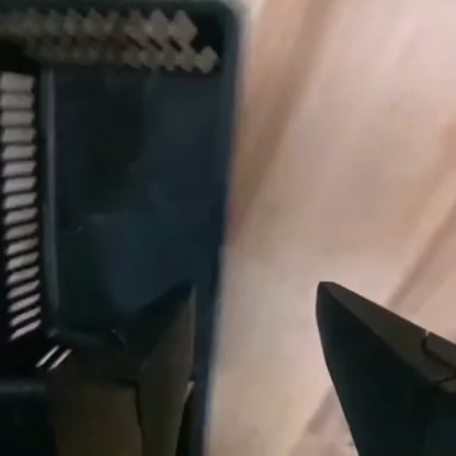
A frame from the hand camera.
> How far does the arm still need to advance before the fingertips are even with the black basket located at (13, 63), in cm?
7.2cm
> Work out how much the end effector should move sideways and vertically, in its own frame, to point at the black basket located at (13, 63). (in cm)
Left by 9.0cm; up by 6.3cm
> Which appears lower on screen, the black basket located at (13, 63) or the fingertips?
The fingertips
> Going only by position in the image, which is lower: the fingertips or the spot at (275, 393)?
The spot at (275, 393)
